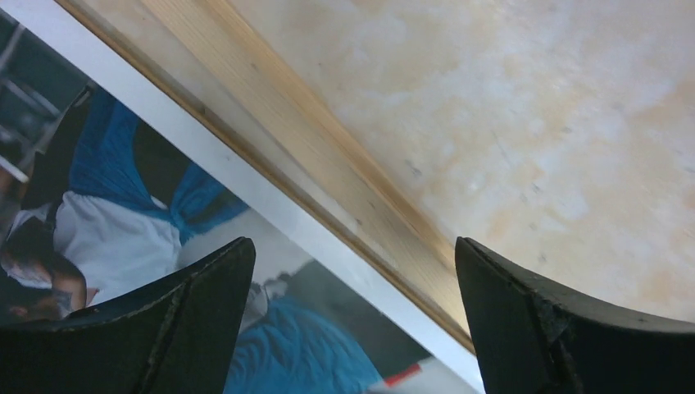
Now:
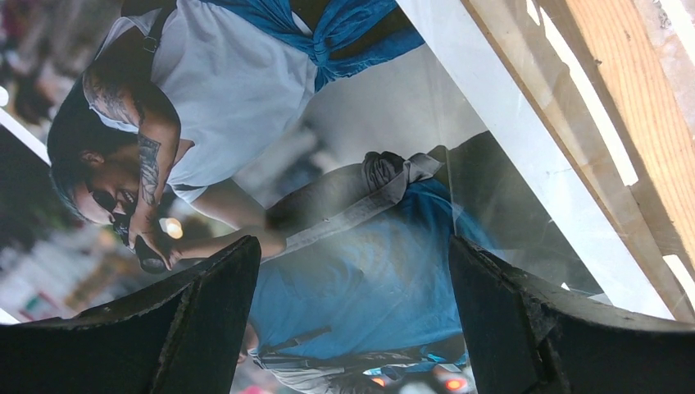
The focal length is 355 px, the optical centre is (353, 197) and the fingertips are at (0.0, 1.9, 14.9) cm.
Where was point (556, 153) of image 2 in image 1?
[366, 266]
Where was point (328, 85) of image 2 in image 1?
[189, 241]
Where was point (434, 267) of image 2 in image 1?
[306, 354]
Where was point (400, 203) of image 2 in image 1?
[267, 315]
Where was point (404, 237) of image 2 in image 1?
[276, 337]
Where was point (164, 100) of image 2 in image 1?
[68, 263]
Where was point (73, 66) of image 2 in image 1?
out of view
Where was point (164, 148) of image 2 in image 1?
[75, 296]
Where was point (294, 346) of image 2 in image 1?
out of view
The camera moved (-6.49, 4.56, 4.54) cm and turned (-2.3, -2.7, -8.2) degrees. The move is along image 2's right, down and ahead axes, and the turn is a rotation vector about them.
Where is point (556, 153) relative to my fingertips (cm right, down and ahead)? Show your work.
Match in image 1: (366, 266)
Lens distortion: small
With the camera's turn undone = (366, 266) rotated by (2.3, 2.7, 8.2) degrees = (374, 254)
Disparity in x = 374 - 556 = -182 px
Pixels from centre = 374 - 353 = 21 px
Depth = (focal length * move right - pixels from centre * move ahead) / disparity = (355 * (-6.49) - 21 * 4.54) / (-182) = (-2303.95 - 95.34) / (-182) = -2399.29 / (-182) = 13.2 cm
Right of the camera = (x - centre x) * depth / focal length = (556 - 353) * 13.2 / 355 = 7.5 cm
Down from the camera = (y - centre y) * depth / focal length = (153 - 197) * 13.2 / 355 = -1.6 cm
Offset = (right, down, depth) - fingertips = (7.5, -1.6, 13.2) - (0.0, 1.9, 14.9) = (7.5, -3.5, -1.7) cm
Between the fingers? no
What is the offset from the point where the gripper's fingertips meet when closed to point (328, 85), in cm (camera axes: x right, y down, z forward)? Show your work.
Match in image 1: (189, 241)
Lens distortion: small
With the camera's turn undone = (189, 241) rotated by (2.3, 2.7, 8.2) degrees = (206, 204)
Disparity in x = 206 - 328 = -122 px
Pixels from centre = 206 - 353 = -147 px
Depth = (focal length * move right - pixels from centre * move ahead) / disparity = (355 * (-6.49) - (-147) * 4.54) / (-122) = (-2303.95 - (-667.38)) / (-122) = -1636.57 / (-122) = 13.4 cm
Right of the camera = (x - centre x) * depth / focal length = (328 - 353) * 13.4 / 355 = -0.9 cm
Down from the camera = (y - centre y) * depth / focal length = (85 - 197) * 13.4 / 355 = -4.2 cm
Offset = (right, down, depth) - fingertips = (-0.9, -4.2, 13.4) - (0.0, 1.9, 14.9) = (-0.9, -6.1, -1.5) cm
Between the fingers? no
